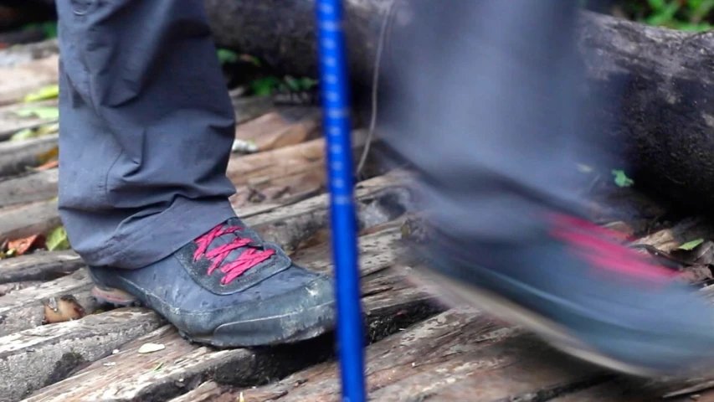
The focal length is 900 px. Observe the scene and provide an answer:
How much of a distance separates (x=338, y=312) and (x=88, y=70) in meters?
0.72

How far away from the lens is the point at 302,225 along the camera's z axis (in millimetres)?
2035

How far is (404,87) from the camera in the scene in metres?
1.22

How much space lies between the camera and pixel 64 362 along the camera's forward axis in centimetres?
147

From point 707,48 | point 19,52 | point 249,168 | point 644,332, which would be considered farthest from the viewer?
point 19,52

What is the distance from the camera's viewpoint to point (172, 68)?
5.24 ft

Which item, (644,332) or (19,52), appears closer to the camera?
(644,332)

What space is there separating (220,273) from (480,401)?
0.50 meters

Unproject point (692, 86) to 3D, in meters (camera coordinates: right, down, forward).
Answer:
(0.68, -0.23, 1.82)

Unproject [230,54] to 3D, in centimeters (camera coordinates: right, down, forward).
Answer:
(-51, -60, 364)

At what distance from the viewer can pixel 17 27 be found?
14.5 ft

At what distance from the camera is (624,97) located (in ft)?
6.56

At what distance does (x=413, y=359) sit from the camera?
1.42m

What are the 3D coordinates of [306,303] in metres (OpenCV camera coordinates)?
(-0.08, 0.16, 1.43)

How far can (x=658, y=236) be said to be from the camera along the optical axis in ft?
6.22

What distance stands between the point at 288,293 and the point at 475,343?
1.02ft

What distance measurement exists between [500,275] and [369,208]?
40.8 inches

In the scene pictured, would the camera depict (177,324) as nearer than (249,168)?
Yes

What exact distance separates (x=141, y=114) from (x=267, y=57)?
5.21 feet

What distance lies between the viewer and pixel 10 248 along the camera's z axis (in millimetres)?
2010

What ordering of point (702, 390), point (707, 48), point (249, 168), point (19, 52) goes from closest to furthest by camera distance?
point (702, 390) < point (707, 48) < point (249, 168) < point (19, 52)

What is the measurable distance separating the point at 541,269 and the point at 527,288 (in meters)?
0.03
